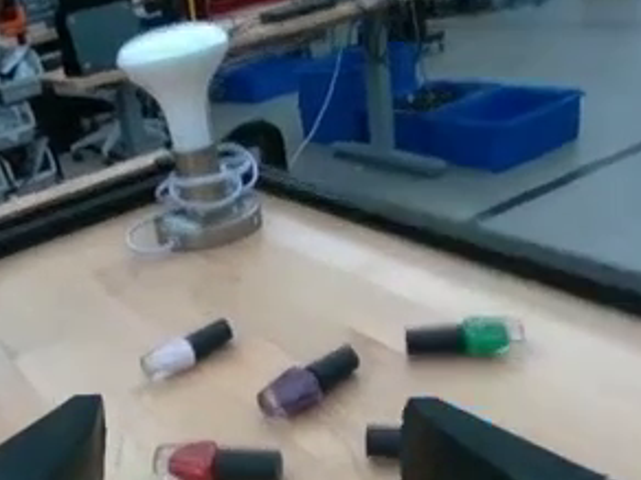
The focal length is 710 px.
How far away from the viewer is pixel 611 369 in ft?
1.296

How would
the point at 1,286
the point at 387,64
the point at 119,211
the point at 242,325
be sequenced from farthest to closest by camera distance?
the point at 387,64 > the point at 119,211 > the point at 1,286 > the point at 242,325

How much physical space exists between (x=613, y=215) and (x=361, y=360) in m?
2.322

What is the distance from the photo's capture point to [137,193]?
0.725 metres

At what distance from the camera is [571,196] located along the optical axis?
275.2 centimetres

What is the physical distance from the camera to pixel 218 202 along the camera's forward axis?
2.028ft

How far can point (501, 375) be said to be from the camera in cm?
39.7

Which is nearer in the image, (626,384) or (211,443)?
(211,443)

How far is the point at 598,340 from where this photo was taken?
420mm

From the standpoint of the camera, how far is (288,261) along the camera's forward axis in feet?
1.839

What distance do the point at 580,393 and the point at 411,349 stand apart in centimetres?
8.7

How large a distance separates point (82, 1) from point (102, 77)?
23.2 centimetres

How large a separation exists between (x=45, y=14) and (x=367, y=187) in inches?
57.91

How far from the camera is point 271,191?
710mm

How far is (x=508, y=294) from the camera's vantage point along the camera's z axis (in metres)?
0.477

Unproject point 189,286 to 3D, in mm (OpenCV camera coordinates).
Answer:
(-102, 36, 543)

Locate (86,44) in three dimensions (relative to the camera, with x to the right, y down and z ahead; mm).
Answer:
(-719, -604, 2137)

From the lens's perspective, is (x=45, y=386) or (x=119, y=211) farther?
(x=119, y=211)

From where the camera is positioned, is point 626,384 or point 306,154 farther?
point 306,154

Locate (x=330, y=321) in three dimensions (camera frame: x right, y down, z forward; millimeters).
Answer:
(5, 53, 470)

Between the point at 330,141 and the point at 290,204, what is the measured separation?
291.6 centimetres

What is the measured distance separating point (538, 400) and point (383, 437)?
0.087 meters

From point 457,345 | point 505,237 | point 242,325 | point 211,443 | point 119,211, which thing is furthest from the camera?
point 119,211
